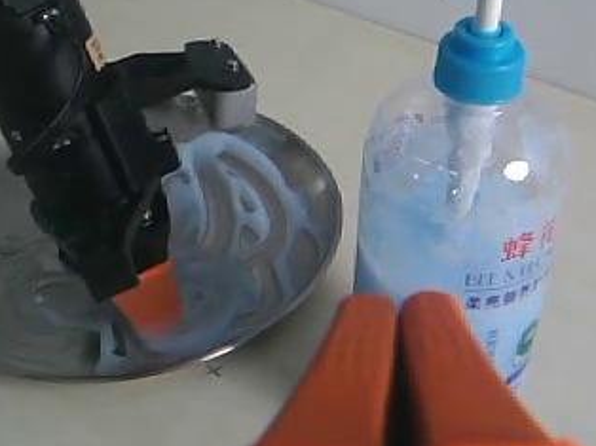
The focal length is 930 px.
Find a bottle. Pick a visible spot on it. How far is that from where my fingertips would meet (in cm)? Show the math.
Where the fingertips would meet: pixel (398, 368), depth ≈ 12.0 cm
Bottle: pixel (465, 202), depth ≈ 37.1 cm
Forward = object depth - fingertip depth = 37.1 - 12.0 = 25.1 cm
Right of the fingertips ≈ 3.0 cm
Down from the fingertips ≈ 0.4 cm
Distance = √(forward² + right² + down²) = √(25.1² + 3.0² + 0.4²) = 25.3 cm
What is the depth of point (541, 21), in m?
0.749
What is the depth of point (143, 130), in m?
0.457
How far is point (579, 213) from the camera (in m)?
0.631
